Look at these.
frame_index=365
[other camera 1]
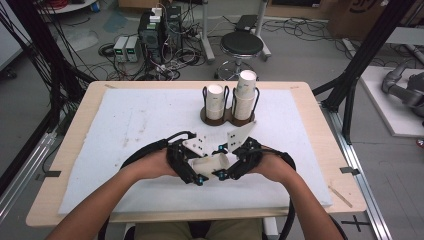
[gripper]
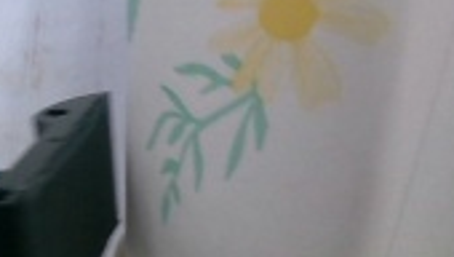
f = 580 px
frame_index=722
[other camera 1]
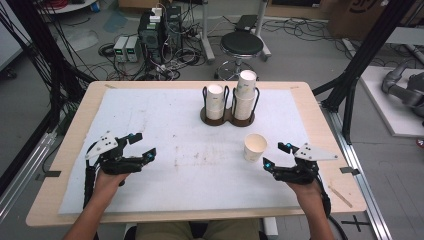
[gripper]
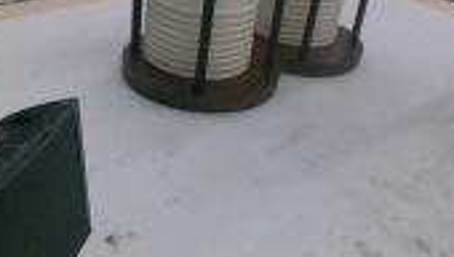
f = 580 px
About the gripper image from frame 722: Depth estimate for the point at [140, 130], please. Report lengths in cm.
approx. 33.4 centimetres
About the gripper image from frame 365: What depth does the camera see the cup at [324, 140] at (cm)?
approx. 6.7 centimetres
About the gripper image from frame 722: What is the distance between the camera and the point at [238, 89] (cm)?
approx. 37.2 centimetres
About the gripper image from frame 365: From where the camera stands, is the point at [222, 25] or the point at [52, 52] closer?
the point at [222, 25]
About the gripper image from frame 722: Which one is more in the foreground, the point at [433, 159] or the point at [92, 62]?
the point at [433, 159]
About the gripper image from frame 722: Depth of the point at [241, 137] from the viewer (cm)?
approx. 34.0 centimetres
